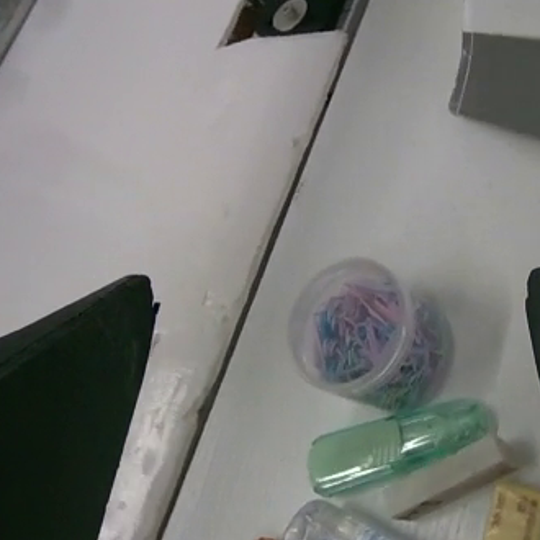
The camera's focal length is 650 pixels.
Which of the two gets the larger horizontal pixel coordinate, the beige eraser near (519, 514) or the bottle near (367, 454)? The beige eraser.
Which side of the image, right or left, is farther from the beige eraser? Left.
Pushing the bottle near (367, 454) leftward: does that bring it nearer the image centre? Yes.
